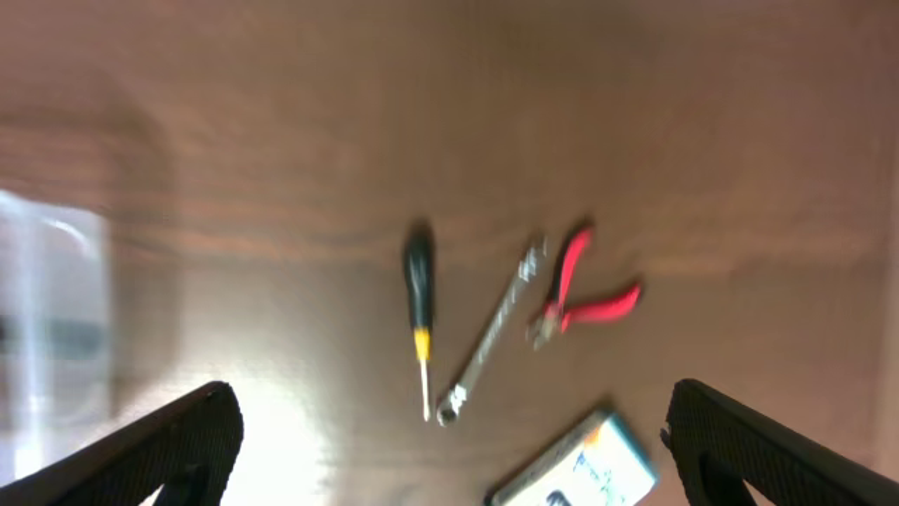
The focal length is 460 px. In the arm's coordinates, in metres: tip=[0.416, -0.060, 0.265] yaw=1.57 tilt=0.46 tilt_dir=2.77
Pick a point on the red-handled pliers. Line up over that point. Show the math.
Red-handled pliers: pixel (607, 309)
Going straight down, the gripper lands at: (387, 293)
Error right in the picture ≈ 0.182 m
Error up in the picture ≈ -0.015 m
Picture right, in the arm's axes = (cos(yaw), sin(yaw)) = (cos(1.57), sin(1.57)) = (0.001, 1.000)
Picture up, in the arm's axes = (-sin(yaw), cos(yaw)) = (-1.000, 0.001)
Move = error right × picture right + error up × picture up = 0.182 × (0.001, 1.000) + (-0.015) × (-1.000, 0.001) = (0.015, 0.182) m
Target = tip + move = (0.416, -0.060) + (0.015, 0.182) = (0.431, 0.122) m
Distance to move = √(0.015² + 0.182²) = 0.183 m
Lined up before the move (within 0.02 m)? 0.183 ≥ 0.02, so no
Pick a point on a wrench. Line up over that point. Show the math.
Wrench: pixel (535, 257)
Going straight down, the gripper lands at: (387, 293)
Error right in the picture ≈ 0.122 m
Error up in the picture ≈ 0.028 m
Picture right, in the arm's axes = (cos(yaw), sin(yaw)) = (cos(1.57), sin(1.57)) = (0.001, 1.000)
Picture up, in the arm's axes = (-sin(yaw), cos(yaw)) = (-1.000, 0.001)
Move = error right × picture right + error up × picture up = 0.122 × (0.001, 1.000) + 0.028 × (-1.000, 0.001) = (-0.028, 0.122) m
Target = tip + move = (0.416, -0.060) + (-0.028, 0.122) = (0.388, 0.062) m
Distance to move = √((-0.028)² + 0.122²) = 0.125 m
Lined up before the move (within 0.02 m)? 0.125 ≥ 0.02, so no
